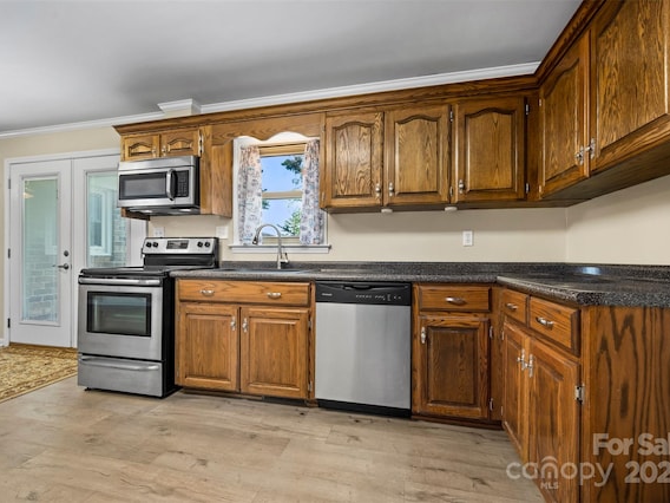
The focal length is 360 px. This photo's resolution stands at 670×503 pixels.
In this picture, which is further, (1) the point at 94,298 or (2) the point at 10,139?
(2) the point at 10,139

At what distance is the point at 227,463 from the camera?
5.91 feet

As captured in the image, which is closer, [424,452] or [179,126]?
[424,452]

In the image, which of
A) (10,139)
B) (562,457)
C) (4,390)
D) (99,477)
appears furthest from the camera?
(10,139)

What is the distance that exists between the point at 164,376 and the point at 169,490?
113 centimetres

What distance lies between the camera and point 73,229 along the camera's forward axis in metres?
3.93

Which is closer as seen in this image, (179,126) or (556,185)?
(556,185)

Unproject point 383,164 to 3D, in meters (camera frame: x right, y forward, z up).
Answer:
(0.36, 2.60, 0.63)

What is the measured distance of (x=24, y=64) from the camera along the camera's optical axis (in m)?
2.74

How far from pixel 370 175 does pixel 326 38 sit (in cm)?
95

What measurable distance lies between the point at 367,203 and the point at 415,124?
65 centimetres

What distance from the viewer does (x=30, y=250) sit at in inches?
162

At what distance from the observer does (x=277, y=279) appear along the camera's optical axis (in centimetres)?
247

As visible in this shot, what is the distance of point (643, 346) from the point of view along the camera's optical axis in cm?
109

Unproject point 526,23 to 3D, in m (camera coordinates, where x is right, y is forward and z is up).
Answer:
(1.19, 2.20, 1.42)

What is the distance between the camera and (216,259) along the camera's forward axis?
328 centimetres

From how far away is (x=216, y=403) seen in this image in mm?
2547

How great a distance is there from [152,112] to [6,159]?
2126 millimetres

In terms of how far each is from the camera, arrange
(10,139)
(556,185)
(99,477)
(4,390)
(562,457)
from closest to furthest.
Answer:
1. (562,457)
2. (99,477)
3. (556,185)
4. (4,390)
5. (10,139)

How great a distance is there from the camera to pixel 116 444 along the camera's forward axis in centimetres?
198

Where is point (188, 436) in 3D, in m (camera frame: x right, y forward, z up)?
(-0.85, 2.07, -1.07)

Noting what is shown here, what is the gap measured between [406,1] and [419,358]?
2.11 metres

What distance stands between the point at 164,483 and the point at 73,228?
3.36m
